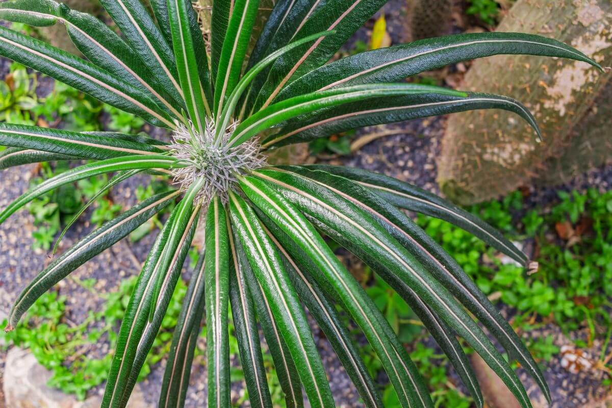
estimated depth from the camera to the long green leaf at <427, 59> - 15.9 in
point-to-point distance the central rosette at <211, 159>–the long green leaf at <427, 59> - 7.3 in
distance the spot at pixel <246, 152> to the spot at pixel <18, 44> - 7.4 in
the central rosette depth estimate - 16.1 in
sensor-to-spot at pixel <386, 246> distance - 14.0 in
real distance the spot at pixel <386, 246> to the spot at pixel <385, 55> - 6.1 in
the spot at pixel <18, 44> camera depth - 15.4 in
